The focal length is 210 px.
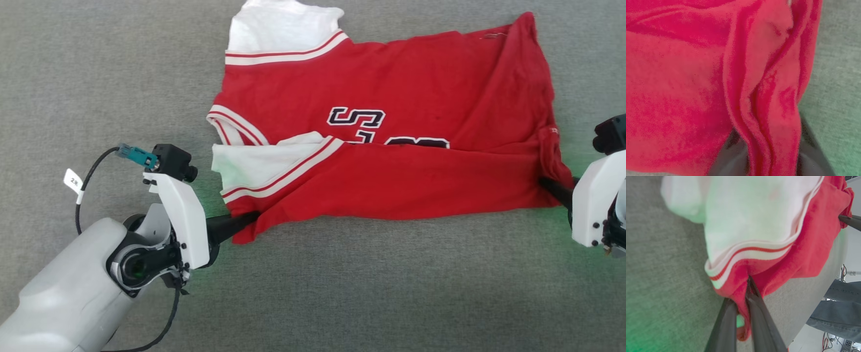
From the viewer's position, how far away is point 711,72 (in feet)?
0.29

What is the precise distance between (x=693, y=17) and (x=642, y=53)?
0.03m

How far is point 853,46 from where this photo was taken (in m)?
0.09

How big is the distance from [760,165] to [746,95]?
2.9 centimetres

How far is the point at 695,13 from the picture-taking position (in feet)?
0.29

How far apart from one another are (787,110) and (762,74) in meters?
0.02

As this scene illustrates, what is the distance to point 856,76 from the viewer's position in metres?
0.09

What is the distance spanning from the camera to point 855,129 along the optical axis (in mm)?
89

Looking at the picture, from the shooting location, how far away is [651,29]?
9.5cm

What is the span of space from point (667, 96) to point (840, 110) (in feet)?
0.25

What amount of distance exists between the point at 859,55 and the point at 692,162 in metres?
0.09

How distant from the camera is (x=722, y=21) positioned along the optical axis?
0.09 m

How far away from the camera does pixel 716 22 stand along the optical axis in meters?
0.09

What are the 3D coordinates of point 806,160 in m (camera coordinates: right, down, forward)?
(0.021, 0.024, 0.067)

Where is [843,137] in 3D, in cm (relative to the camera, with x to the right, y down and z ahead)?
(4.5, 2.2, 9.0)

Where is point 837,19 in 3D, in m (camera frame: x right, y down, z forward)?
(0.043, -0.032, 0.090)

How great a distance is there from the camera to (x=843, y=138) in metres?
0.09

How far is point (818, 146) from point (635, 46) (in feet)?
0.28
